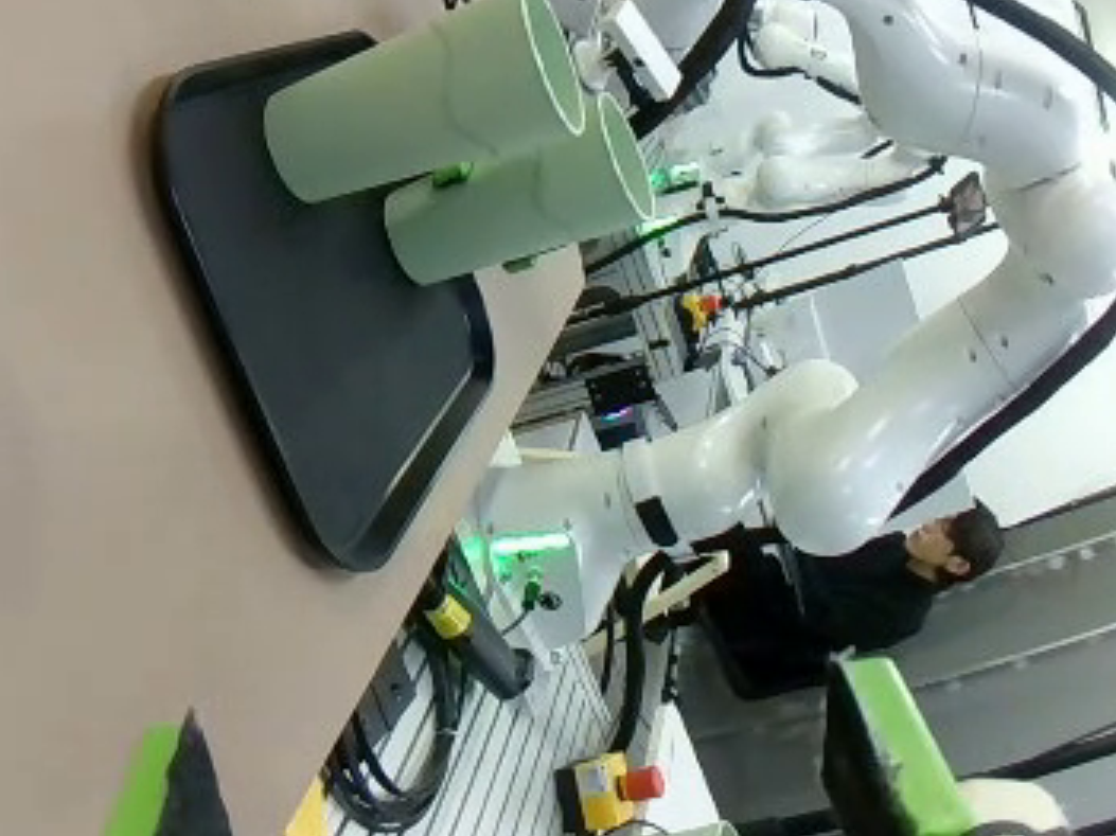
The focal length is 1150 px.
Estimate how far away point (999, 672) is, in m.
3.313
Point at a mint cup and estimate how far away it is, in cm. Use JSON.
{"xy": [481, 87], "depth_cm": 54.7}
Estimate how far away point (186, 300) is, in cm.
49.0
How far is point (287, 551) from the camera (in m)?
0.507
